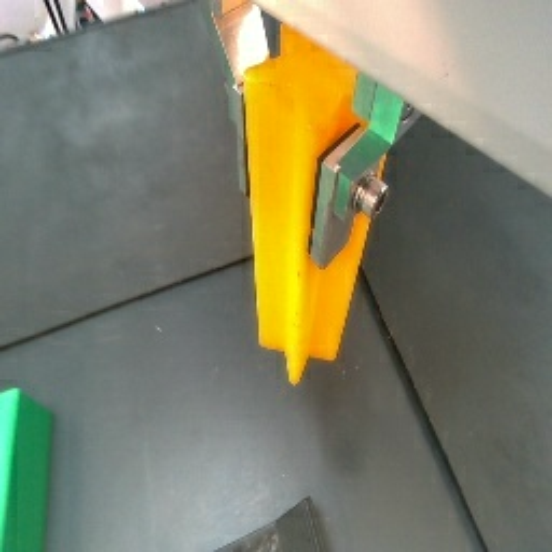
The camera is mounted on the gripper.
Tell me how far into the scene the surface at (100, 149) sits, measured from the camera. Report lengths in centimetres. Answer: 34.7 centimetres from the camera.
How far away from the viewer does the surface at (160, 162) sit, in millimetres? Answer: 358 millimetres or so.
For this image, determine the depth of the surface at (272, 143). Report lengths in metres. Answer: Roughly 0.136 metres.
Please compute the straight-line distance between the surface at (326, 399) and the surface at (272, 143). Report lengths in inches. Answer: About 9.0 inches apart.
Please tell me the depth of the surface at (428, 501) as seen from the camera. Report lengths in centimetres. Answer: Approximately 27.6 centimetres.
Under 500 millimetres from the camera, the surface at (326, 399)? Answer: yes
